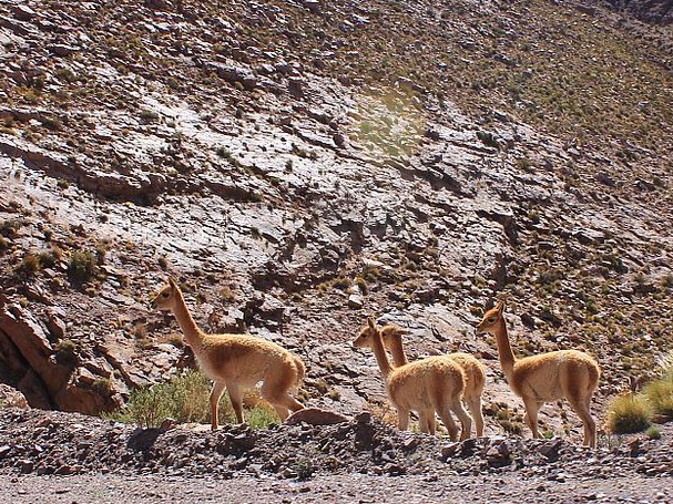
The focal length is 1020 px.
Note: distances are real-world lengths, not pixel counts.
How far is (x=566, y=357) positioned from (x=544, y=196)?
2099 cm

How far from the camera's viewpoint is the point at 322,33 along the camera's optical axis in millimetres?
38296

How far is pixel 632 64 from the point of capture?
48189mm

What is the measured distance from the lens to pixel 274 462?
881 centimetres

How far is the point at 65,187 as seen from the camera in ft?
76.4

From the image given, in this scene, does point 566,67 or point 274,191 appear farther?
point 566,67

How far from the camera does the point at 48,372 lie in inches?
702

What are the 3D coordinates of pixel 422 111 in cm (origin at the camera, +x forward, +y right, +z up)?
(3493, 297, 483)

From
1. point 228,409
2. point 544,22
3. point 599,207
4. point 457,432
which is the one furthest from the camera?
point 544,22

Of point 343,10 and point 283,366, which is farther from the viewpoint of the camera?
point 343,10

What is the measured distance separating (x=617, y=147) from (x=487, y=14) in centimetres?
1289

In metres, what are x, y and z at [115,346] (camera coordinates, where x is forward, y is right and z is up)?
(18.85, -4.04, -1.73)

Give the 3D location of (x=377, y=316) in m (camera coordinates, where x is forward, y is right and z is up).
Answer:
(23.00, 0.93, -1.45)

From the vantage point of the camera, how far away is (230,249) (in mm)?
23542

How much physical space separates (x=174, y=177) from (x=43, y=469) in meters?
16.4

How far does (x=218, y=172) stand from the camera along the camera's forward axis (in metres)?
26.6

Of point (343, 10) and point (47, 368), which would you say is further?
point (343, 10)

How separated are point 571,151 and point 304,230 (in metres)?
14.4

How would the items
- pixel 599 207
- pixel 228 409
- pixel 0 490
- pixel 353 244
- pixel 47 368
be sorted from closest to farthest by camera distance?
pixel 0 490 → pixel 228 409 → pixel 47 368 → pixel 353 244 → pixel 599 207

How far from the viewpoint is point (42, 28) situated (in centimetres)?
3070

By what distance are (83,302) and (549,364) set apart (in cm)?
1081

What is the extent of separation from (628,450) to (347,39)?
105 ft

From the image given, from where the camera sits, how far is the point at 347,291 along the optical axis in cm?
2372
